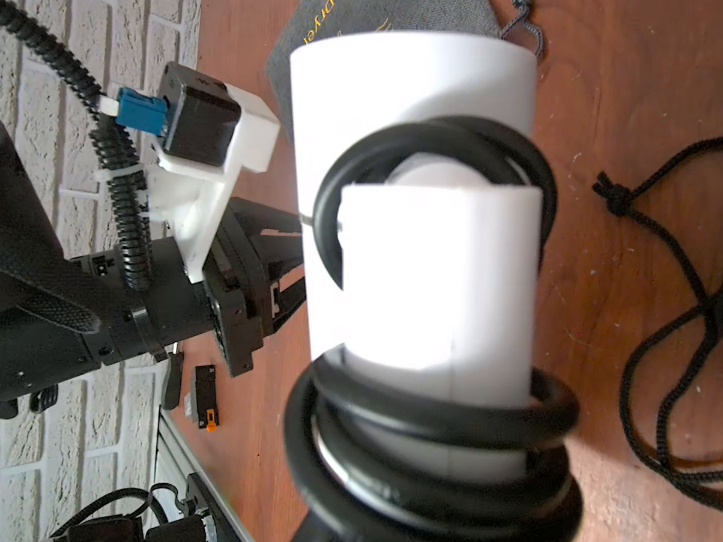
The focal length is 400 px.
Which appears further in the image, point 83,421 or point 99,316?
point 83,421

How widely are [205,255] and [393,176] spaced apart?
18.5cm

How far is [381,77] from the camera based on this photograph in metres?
0.07

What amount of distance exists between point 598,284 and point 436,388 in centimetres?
12.7

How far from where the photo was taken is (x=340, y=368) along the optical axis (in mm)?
70

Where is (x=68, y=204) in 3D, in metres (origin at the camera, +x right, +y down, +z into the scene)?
(-0.419, -0.091, 0.677)

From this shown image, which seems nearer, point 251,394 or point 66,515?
point 251,394

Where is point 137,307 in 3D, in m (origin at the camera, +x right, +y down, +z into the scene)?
(-0.116, 0.019, 0.240)

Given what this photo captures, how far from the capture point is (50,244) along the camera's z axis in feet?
0.68

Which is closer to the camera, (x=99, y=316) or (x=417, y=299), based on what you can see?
(x=417, y=299)

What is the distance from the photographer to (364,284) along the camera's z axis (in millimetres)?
68

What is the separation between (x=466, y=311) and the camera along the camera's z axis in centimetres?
6.1

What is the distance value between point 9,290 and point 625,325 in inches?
10.07

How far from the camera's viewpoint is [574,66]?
0.547 feet

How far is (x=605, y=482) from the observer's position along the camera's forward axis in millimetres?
150

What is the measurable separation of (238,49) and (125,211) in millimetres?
380

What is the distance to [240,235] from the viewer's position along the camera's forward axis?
0.26m

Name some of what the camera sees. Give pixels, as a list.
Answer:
- black cord (436,494)
